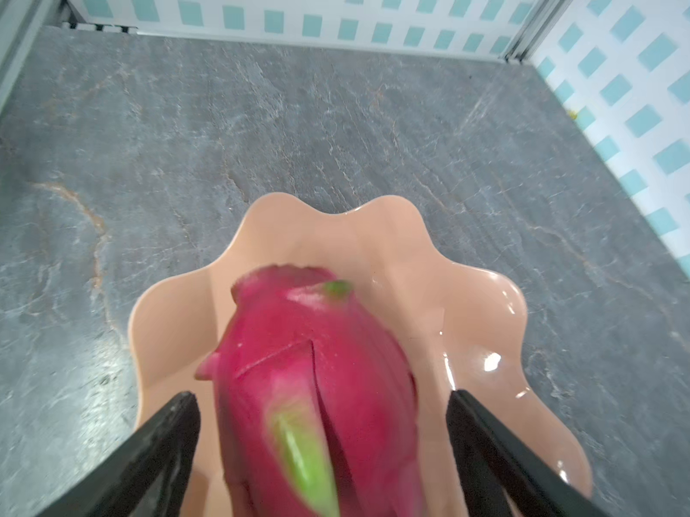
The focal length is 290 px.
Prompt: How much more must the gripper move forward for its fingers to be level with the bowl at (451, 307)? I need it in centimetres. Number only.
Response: 11.2

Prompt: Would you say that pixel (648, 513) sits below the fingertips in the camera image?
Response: yes

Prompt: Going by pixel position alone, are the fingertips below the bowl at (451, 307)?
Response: yes

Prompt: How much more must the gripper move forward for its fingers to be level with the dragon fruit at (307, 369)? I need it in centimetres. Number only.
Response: 1.0

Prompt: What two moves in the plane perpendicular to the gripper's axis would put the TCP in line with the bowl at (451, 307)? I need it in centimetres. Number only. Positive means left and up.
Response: [-9.9, -4.8]

